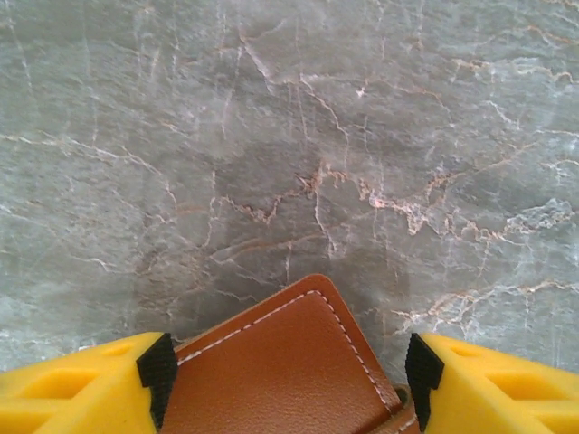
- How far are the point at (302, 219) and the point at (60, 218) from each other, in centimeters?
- About 7.0 centimeters.
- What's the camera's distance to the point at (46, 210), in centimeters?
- 10.1 centimeters from the camera.
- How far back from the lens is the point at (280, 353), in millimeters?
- 94 millimeters or so.
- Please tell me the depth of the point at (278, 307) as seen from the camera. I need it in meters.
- 0.094 meters from the camera.
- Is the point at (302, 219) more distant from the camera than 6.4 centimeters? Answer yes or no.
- yes
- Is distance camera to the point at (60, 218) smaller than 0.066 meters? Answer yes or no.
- no
